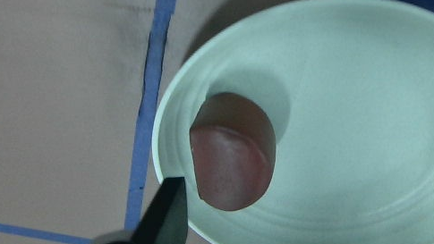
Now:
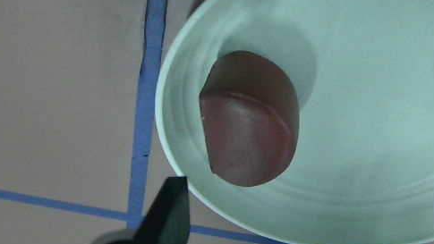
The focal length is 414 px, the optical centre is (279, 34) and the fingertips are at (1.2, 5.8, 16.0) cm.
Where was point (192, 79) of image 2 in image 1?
[184, 116]
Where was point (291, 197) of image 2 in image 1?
[272, 224]
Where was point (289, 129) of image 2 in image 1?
[266, 158]
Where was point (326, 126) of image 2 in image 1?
[300, 157]
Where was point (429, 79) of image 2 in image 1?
[387, 114]
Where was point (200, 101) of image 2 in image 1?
[190, 135]
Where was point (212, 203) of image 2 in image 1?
[200, 229]
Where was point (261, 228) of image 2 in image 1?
out of view
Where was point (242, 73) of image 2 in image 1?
[226, 110]
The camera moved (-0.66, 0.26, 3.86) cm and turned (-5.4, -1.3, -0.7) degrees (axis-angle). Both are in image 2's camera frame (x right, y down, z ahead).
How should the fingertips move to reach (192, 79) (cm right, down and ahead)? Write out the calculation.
In image 1: (184, 116)
Lens distortion: small
Corrected for the turn = (184, 116) rotated by (5.4, 1.3, 0.7) degrees = (194, 75)
Shift in y = 75 - 79 = -4 px, too small to triangulate
Estimated depth ≈ 19.9 cm
Right of the camera = (x - centre x) × depth / focal length = (192 - 279) × 19.9 / 414 = -4.2 cm
Down from the camera = (y - centre y) × depth / focal length = (79 - 34) × 19.9 / 414 = 2.2 cm
Offset = (right, down, depth) - fingertips = (-4.2, 2.2, 19.9) - (1.2, 5.8, 16.0) = (-5.4, -3.6, 3.9) cm
Would closing now pinch that exact spot? no
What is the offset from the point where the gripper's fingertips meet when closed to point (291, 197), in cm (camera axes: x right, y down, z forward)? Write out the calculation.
In image 1: (272, 224)
Lens distortion: small
Corrected for the turn = (272, 224) rotated by (5.4, 1.3, 0.7) degrees = (279, 179)
Shift in y = 179 - 197 = -18 px
Pixels from centre = 179 - 34 = 145 px
Depth = (focal length × move down - pixels from centre × move ahead) / shift = (414 × 0.26 - 145 × 3.86) / (-18) = (107.64 - 559.7) / (-18) = -452.06 / (-18) = 25.1 cm
Right of the camera = (x - centre x) × depth / focal length = (291 - 279) × 25.1 / 414 = 0.7 cm
Down from the camera = (y - centre y) × depth / focal length = (197 - 34) × 25.1 / 414 = 9.9 cm
Offset = (right, down, depth) - fingertips = (0.7, 9.9, 25.1) - (1.2, 5.8, 16.0) = (-0.5, 4.1, 9.1) cm
Would closing now pinch that exact spot? no
